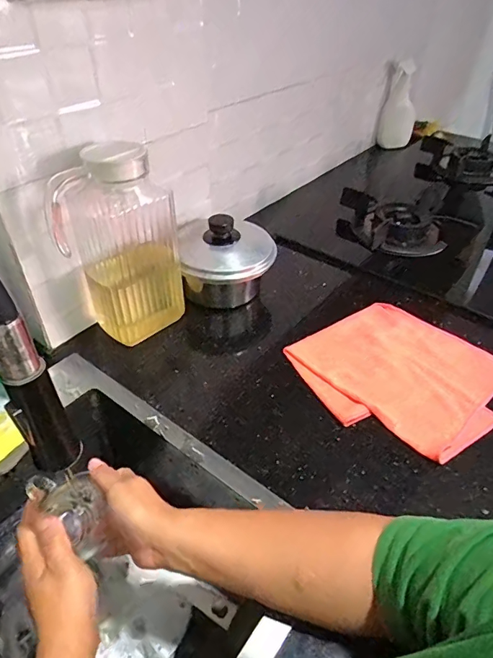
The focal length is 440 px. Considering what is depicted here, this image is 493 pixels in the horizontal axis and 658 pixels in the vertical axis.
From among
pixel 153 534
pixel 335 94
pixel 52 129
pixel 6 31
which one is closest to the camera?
pixel 153 534

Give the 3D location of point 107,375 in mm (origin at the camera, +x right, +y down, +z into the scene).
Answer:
(-187, 62, 595)

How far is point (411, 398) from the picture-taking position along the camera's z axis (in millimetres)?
567

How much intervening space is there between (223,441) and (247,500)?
0.253 ft

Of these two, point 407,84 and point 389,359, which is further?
point 407,84

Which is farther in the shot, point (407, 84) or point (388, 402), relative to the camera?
point (407, 84)

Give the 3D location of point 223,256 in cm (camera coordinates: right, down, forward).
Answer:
(-3.4, -10.9, 67.1)

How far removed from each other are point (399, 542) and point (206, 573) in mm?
164

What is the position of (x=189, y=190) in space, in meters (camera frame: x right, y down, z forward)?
(-0.093, -0.225, 0.722)

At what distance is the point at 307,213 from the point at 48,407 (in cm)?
83.6

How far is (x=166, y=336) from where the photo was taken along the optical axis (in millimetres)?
655

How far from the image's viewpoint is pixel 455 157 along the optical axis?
117.6 centimetres

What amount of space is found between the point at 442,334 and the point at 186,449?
1.358 feet

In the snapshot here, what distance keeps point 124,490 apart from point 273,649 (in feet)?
0.601

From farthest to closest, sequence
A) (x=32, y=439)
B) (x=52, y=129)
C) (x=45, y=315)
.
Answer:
(x=45, y=315) → (x=52, y=129) → (x=32, y=439)

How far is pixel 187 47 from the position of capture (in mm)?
615

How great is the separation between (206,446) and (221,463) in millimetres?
28

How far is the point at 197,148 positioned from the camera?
0.692 meters

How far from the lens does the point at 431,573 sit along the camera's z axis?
0.983 ft

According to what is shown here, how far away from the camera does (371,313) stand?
69.2cm

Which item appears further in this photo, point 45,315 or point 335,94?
point 335,94

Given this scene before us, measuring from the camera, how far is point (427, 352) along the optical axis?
0.630m
